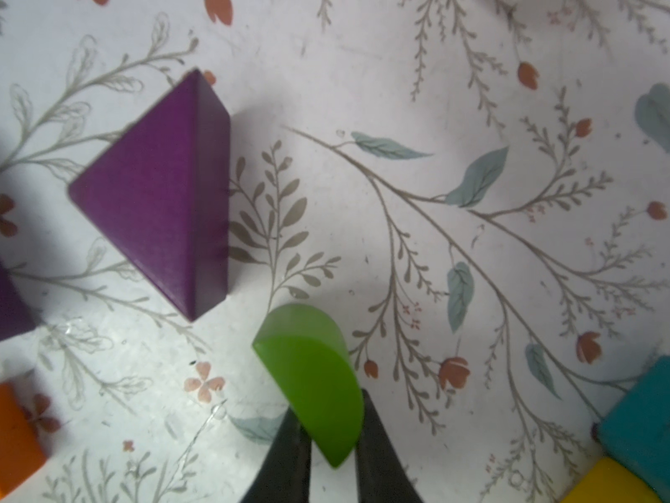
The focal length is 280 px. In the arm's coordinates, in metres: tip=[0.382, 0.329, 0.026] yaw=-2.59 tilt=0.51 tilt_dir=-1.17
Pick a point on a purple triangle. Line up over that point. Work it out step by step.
Purple triangle: at (164, 195)
Spot straight below the gripper: (333, 407)
Error right in the image ≈ -0.043 m
Error up in the image ≈ 0.060 m
Image right, in the arm's axes = (cos(yaw), sin(yaw)) = (cos(-2.59), sin(-2.59)) = (-0.852, -0.524)
Image up, in the arm's axes = (-sin(yaw), cos(yaw)) = (0.524, -0.852)
Move = error right × image right + error up × image up = -0.043 × (-0.852, -0.524) + 0.060 × (0.524, -0.852) = (0.068, -0.029) m
Goal = tip + move = (0.382, 0.329) + (0.068, -0.029) = (0.450, 0.300) m
Distance to move = √(0.068² + (-0.029)²) = 0.074 m
Lined up already (within 0.02 m)? 0.074 ≥ 0.02, so no
